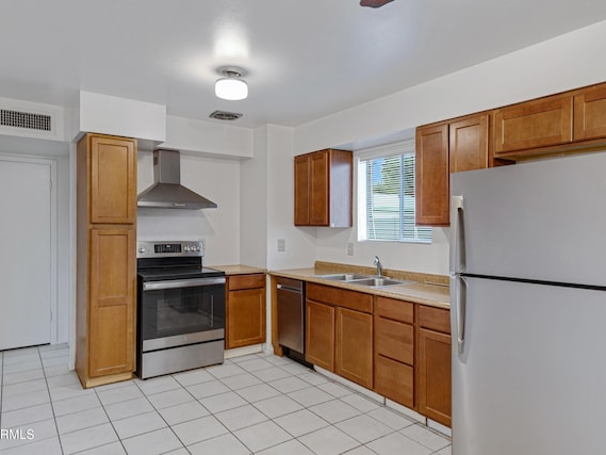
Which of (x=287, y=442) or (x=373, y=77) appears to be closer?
(x=287, y=442)

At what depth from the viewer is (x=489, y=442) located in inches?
82.5

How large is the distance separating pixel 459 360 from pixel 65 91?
11.4 ft

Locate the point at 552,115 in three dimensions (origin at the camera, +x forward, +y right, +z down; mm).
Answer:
(2349, 1403, -629)

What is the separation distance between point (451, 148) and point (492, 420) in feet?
5.64

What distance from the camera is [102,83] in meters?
3.17

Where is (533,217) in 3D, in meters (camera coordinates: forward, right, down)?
(1.93, 1.06, -0.04)

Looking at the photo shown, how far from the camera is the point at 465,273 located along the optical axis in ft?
7.25

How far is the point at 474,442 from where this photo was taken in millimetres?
2161

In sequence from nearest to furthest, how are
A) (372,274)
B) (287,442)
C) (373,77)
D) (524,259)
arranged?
(524,259), (287,442), (373,77), (372,274)

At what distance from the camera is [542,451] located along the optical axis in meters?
1.89

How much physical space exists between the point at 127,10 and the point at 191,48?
0.49 meters

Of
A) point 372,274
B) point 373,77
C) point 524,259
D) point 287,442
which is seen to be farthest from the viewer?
point 372,274

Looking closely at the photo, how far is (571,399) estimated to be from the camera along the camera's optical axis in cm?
179

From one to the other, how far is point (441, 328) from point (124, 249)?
8.52 ft

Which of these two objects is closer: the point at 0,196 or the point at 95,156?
the point at 95,156

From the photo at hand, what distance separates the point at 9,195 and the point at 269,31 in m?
3.57

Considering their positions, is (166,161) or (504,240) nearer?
(504,240)

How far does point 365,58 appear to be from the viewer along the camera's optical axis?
2.68 metres

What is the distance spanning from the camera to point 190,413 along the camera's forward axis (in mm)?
2940

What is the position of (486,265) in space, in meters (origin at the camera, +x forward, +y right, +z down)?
(2.12, 0.93, 0.20)

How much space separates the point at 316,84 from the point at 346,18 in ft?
3.35

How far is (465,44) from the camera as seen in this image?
247cm
